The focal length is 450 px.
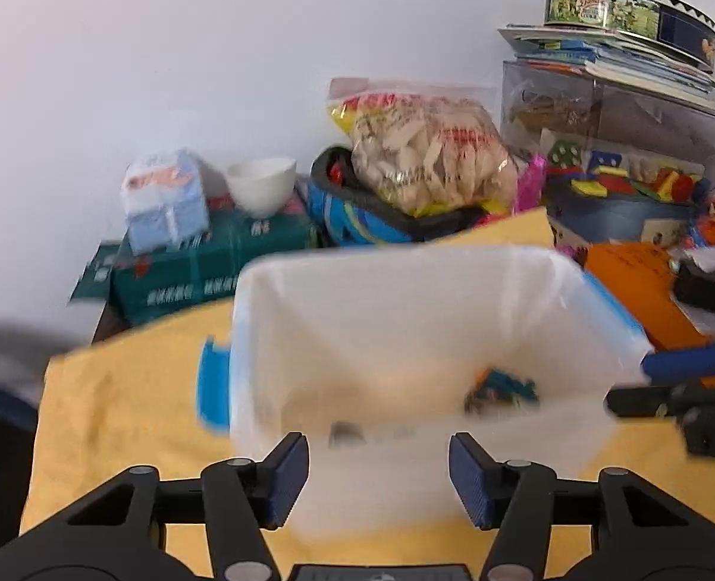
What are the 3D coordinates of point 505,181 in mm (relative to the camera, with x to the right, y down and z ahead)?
(195, -149, 556)

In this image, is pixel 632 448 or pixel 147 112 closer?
pixel 632 448

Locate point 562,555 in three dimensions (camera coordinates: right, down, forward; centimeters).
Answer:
(15.0, 19.0, 25.5)

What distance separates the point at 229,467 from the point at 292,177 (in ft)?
1.675

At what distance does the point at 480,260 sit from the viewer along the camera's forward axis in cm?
36.1

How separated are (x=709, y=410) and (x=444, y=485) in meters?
0.176

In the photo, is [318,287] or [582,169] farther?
[582,169]

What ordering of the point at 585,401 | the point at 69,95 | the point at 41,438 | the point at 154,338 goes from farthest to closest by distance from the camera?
the point at 69,95
the point at 154,338
the point at 41,438
the point at 585,401

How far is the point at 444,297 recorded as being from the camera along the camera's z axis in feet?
1.225

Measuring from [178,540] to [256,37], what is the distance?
62.1cm

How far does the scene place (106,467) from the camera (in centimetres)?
30.4

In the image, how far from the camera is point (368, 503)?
0.257 metres

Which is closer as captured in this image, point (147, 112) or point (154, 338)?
point (154, 338)

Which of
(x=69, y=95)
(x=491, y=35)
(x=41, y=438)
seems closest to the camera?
(x=41, y=438)

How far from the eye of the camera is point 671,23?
354mm

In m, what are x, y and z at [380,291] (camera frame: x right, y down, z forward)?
(0.019, 0.001, 0.361)

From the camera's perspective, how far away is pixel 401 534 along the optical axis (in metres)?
0.286

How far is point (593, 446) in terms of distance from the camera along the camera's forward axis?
0.283 metres

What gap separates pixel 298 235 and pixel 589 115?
0.394 metres

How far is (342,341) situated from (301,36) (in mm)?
469

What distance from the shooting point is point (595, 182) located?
527 mm

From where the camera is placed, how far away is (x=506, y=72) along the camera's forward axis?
2.143 feet

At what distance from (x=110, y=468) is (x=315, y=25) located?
61.4 cm
